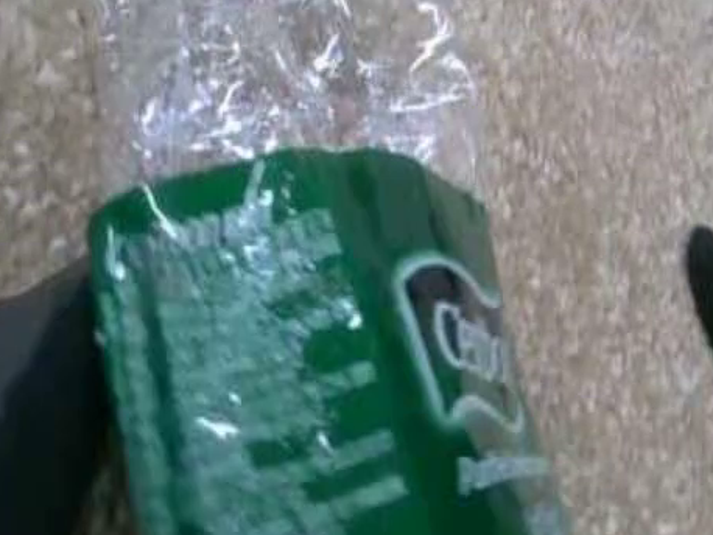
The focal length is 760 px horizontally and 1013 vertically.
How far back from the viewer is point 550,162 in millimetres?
196

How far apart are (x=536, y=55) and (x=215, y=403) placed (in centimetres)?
14.7

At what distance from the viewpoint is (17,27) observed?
4.83 inches

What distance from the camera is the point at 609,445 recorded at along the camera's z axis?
0.175 metres

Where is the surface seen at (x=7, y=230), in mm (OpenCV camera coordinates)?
(-52, -4, 112)

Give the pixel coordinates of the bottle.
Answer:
(307,395)

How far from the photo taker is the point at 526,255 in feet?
0.584

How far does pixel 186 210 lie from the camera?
9.4cm

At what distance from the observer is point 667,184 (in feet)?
0.753

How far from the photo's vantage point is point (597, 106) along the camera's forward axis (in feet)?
0.716

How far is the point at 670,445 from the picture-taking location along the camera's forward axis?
0.189m

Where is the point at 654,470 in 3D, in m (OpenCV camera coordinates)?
(0.072, 0.037, 0.182)
